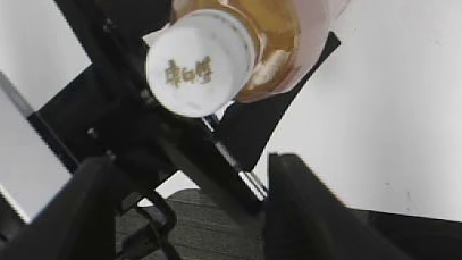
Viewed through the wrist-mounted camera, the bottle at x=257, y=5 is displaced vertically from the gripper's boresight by 1.8 centimetres up.
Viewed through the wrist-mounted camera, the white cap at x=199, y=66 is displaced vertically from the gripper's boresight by 1.1 centimetres up.
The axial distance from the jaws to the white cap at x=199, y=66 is 4.7 centimetres.
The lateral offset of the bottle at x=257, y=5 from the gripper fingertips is 2.5 centimetres right.
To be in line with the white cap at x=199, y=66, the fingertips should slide 0.3 centimetres right.
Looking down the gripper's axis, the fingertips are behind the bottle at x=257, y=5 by 8.4 centimetres.
